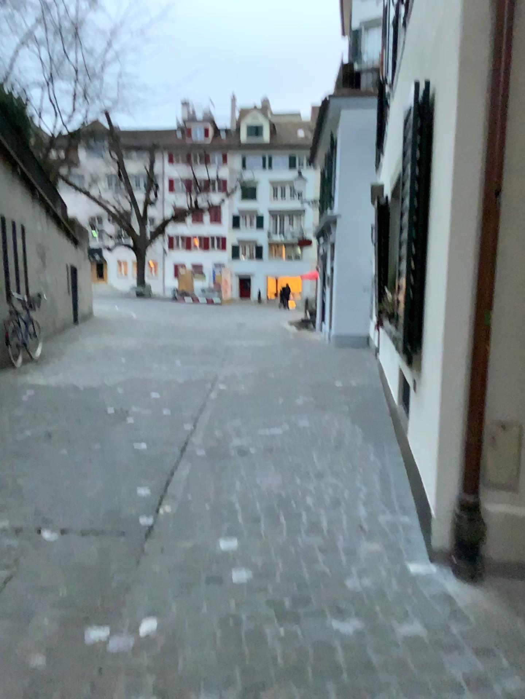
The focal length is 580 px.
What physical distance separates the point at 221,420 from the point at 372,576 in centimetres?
235

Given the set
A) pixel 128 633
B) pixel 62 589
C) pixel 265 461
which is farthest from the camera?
pixel 265 461

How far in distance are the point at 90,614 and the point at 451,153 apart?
240cm

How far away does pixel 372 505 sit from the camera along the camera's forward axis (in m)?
3.34

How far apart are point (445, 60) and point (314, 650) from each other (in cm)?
245

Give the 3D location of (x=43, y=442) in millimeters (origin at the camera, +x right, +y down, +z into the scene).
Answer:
(-1548, 716, 4121)

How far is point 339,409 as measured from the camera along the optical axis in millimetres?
4789

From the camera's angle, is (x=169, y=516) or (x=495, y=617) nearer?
(x=495, y=617)

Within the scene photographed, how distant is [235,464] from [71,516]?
1193 millimetres

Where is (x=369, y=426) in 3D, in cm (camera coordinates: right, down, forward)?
(84, 66, 453)

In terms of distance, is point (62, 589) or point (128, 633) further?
point (62, 589)

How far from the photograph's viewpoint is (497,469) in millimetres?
2477

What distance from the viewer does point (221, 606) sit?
2303 millimetres

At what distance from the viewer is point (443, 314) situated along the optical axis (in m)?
2.61

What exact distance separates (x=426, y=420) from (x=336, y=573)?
82cm

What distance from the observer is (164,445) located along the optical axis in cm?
430

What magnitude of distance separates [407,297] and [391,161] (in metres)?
0.84

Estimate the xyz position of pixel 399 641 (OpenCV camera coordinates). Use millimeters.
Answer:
(491, 1070, 2064)

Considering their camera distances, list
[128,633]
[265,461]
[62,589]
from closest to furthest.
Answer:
[128,633]
[62,589]
[265,461]

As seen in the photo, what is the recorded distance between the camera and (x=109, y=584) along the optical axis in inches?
98.4

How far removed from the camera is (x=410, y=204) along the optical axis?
3.18 m

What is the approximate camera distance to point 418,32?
10.2ft
